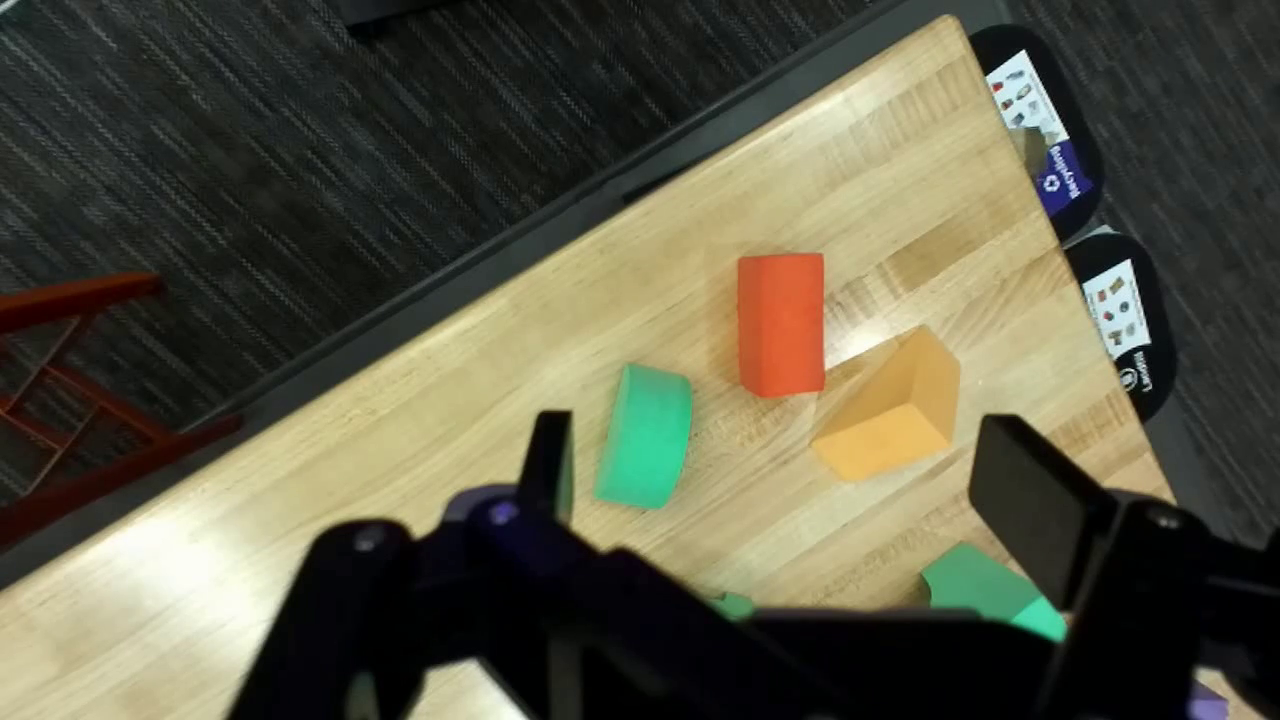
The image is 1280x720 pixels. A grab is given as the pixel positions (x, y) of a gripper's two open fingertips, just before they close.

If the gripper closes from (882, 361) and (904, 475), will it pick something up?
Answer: Yes

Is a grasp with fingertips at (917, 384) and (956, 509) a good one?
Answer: No

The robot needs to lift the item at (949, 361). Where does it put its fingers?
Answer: [[877, 354], [929, 462]]

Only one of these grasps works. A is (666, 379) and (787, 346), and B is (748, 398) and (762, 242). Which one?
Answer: B

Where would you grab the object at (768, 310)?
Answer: [[712, 319], [830, 314]]

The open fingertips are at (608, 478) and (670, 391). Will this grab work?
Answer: No

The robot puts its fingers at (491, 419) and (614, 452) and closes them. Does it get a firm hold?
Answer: No

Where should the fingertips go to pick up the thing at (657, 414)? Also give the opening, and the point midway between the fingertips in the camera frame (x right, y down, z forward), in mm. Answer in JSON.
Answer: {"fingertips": [[588, 423], [689, 446]], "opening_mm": 60, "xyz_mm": [-1, 42, 409]}

